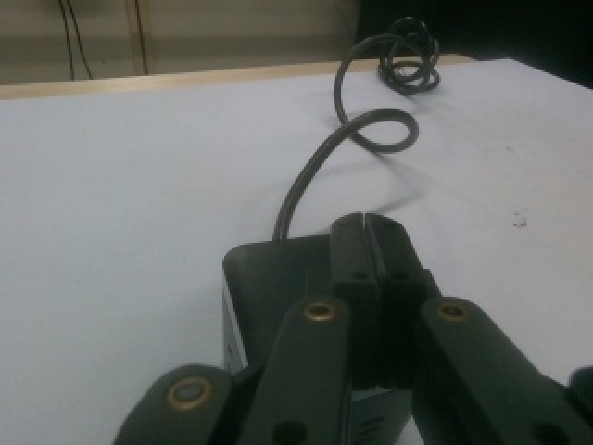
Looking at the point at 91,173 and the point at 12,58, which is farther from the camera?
the point at 12,58

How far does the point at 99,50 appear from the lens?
132.9cm

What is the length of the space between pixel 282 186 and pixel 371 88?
24.1cm

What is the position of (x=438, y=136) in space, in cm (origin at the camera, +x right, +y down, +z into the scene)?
(13.7, -8.3, 37.8)

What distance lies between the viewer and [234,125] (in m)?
0.350

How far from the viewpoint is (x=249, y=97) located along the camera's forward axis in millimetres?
399

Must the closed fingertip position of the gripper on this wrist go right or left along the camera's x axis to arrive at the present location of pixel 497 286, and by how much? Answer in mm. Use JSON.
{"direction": "right", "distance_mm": 98}

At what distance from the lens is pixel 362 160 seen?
325mm

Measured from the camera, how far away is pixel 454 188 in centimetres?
30.5

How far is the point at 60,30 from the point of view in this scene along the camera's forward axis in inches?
48.83

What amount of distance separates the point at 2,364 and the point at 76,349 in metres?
0.026

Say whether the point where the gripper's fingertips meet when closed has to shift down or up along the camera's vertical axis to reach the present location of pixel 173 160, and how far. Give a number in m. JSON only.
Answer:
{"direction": "up", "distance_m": 0.052}

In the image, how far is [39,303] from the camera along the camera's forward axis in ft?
0.628

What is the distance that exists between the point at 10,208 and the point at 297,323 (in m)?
0.238

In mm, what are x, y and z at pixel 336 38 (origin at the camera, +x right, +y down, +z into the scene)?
(178, -815, 1765)

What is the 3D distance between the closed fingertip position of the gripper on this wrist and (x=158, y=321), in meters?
0.117

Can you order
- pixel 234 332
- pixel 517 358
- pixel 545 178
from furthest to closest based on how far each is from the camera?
pixel 545 178 > pixel 234 332 > pixel 517 358

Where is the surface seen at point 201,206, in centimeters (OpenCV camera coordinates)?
(-5.9, -1.0, 25.7)

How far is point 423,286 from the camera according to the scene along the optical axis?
0.079 metres

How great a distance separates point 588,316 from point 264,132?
0.266m

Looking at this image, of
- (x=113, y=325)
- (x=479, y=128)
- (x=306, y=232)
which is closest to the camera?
(x=113, y=325)

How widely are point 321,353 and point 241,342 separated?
0.035m

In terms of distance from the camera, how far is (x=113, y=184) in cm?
26.8

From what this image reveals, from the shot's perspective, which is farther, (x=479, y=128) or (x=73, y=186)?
(x=479, y=128)

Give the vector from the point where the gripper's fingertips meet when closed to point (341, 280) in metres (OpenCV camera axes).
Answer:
(-0.008, 0.004, -0.031)

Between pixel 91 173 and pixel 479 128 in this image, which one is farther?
pixel 479 128

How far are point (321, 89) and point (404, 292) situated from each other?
390 mm
